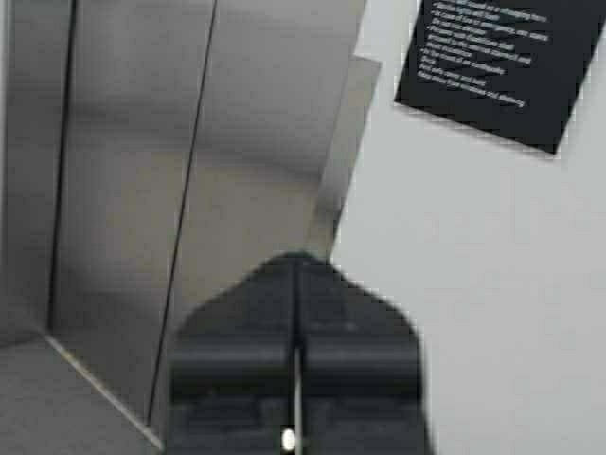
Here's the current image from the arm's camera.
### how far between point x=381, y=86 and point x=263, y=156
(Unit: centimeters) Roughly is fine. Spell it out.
Forty-three centimetres.

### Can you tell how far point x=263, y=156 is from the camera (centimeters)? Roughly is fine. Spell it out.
One hundred fifteen centimetres.

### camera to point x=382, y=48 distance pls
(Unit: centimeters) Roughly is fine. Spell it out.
Seventy-six centimetres.

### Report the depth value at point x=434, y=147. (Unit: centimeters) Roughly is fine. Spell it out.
Seventy-one centimetres.

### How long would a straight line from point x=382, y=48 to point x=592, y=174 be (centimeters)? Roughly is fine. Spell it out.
Twenty-nine centimetres.

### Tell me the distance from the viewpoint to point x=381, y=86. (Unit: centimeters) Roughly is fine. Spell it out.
Seventy-six centimetres.

